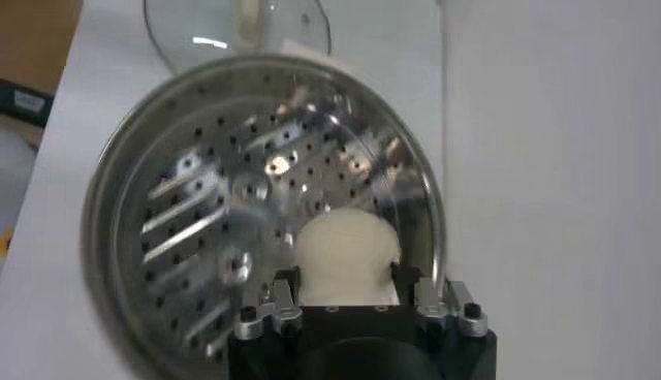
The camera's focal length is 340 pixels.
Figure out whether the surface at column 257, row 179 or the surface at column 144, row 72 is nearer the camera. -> The surface at column 257, row 179.
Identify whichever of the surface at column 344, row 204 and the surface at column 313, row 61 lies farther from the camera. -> The surface at column 344, row 204.
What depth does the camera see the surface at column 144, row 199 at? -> Around 30.1 cm.
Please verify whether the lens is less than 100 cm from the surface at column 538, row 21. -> Yes.
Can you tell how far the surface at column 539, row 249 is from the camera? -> Around 45.4 cm.
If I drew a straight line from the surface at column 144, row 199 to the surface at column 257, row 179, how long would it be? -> Around 10.4 cm.
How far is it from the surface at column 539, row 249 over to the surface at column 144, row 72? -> Around 59.1 cm.
